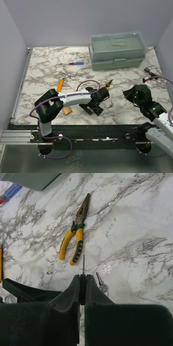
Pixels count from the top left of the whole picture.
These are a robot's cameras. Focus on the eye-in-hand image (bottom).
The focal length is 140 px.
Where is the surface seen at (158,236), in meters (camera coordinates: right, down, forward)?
(0.123, -0.039, 0.236)

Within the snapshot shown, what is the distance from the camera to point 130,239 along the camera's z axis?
0.861ft

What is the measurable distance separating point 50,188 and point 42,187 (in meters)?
0.023

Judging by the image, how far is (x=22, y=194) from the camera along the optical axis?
458mm

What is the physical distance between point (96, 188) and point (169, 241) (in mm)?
187

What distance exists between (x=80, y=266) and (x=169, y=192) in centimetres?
21.8

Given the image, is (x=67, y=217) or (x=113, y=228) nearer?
(x=113, y=228)

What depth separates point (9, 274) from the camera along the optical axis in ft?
1.601

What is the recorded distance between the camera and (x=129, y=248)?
263 mm

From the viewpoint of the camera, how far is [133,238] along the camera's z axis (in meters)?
0.260

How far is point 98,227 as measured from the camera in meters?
0.301

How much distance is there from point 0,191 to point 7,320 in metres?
0.644

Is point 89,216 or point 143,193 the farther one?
point 89,216

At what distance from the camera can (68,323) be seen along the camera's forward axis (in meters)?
0.051

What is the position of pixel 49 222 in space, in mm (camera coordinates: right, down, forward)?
(-98, -100, 384)

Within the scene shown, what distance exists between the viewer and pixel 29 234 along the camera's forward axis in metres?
0.431

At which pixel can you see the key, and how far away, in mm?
(83, 263), 317 mm

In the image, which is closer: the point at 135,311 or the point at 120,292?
the point at 135,311
